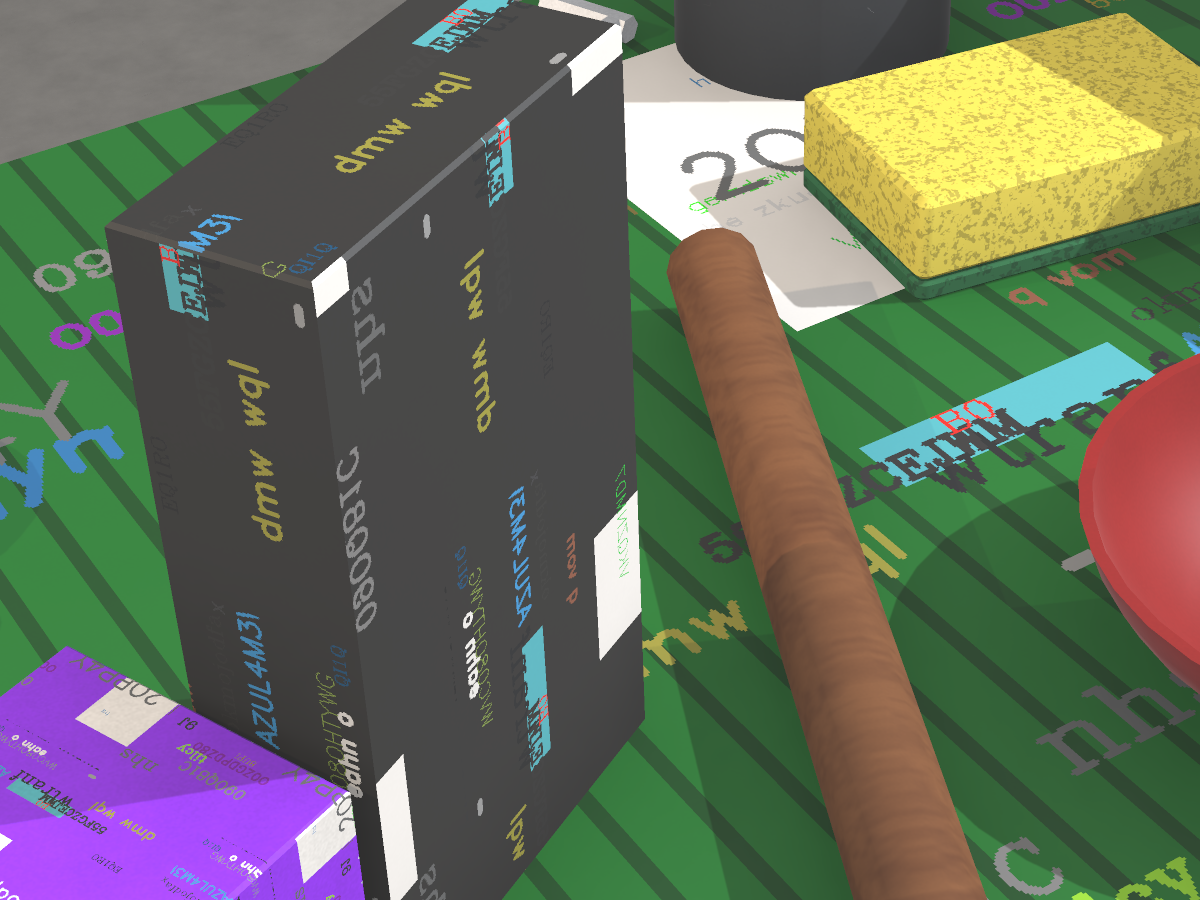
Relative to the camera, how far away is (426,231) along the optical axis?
0.396 m

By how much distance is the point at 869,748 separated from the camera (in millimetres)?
492

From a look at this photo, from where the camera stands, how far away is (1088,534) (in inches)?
20.59

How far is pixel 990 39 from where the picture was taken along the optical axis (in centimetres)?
78.4

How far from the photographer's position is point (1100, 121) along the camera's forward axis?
0.677 m

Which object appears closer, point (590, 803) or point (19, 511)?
point (590, 803)

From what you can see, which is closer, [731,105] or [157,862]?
[157,862]

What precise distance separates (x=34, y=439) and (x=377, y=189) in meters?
0.264

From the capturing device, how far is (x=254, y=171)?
39.9 centimetres

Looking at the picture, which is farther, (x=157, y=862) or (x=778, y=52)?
(x=778, y=52)

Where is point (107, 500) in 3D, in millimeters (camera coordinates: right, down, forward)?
(-122, 13, 608)

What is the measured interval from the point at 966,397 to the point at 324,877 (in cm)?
26.1

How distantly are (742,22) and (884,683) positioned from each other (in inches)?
11.77

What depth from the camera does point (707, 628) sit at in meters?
0.561

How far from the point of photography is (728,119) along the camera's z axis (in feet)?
2.456

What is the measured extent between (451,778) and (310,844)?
0.045 meters

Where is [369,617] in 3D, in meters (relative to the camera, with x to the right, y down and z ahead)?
(-0.039, 0.028, 0.415)
